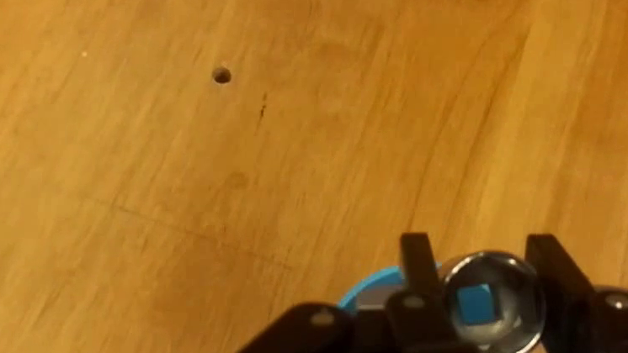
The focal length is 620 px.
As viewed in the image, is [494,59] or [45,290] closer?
[45,290]

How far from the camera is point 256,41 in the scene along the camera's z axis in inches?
12.38

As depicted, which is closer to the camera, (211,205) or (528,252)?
(528,252)

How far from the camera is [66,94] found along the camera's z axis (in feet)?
0.985

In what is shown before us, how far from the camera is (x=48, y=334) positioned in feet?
0.890

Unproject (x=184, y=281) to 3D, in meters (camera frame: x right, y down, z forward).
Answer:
(-0.057, 0.047, 0.281)

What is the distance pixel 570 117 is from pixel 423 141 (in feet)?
0.267

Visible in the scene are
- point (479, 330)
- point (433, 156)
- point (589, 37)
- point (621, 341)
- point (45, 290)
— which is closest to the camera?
point (621, 341)

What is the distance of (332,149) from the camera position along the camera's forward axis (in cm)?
30.2

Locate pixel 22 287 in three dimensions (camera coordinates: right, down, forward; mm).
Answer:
(-124, 48, 276)

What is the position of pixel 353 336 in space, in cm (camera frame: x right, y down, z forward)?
(0.8, 3.2, 12.1)

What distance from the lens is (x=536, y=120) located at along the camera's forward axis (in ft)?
1.027

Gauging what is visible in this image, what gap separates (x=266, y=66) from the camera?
0.311 m

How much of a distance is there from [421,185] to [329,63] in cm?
7.7

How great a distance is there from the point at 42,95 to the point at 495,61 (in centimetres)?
22.1

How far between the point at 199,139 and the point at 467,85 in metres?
0.137

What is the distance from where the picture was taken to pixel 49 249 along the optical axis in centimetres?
28.1

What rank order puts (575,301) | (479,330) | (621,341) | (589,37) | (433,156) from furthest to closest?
(589,37), (433,156), (479,330), (575,301), (621,341)

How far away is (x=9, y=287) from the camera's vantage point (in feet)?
0.903

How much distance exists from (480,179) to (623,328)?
0.194m

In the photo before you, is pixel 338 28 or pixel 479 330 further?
pixel 338 28

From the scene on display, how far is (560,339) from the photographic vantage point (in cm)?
13.8

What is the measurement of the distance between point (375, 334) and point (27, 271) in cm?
20.6
